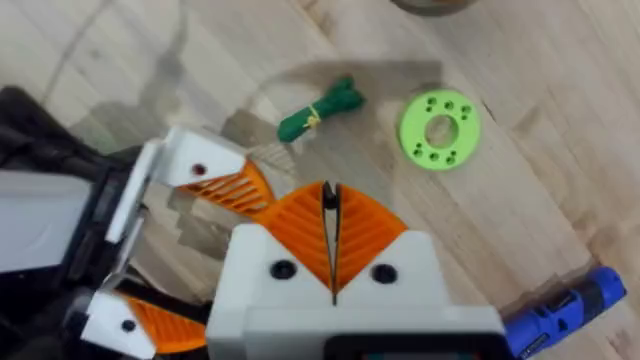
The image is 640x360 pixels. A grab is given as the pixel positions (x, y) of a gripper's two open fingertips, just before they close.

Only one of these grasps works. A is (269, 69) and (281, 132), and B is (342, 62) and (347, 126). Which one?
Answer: B

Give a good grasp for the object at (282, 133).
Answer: [[310, 92], [327, 127]]

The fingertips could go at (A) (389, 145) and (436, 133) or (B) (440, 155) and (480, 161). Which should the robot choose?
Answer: A

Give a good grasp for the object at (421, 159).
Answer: [[436, 126], [456, 83]]

